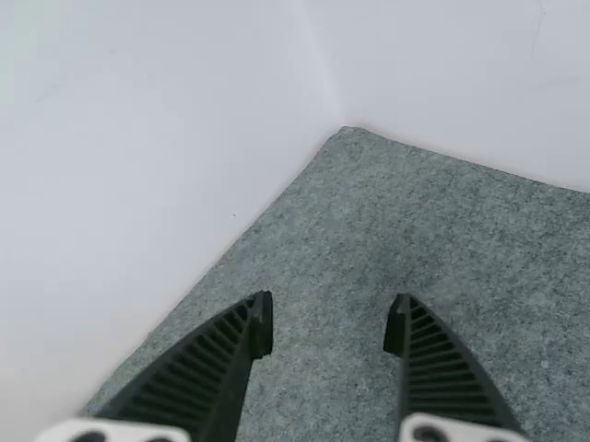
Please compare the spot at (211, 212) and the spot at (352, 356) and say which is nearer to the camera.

spot at (352, 356)

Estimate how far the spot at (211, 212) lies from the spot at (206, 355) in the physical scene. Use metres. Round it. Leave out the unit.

0.36

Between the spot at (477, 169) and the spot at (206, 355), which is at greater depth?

spot at (477, 169)

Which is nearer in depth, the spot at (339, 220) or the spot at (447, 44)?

spot at (447, 44)

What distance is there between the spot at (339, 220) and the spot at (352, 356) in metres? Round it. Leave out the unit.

0.14

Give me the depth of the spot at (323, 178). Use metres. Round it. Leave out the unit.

0.48

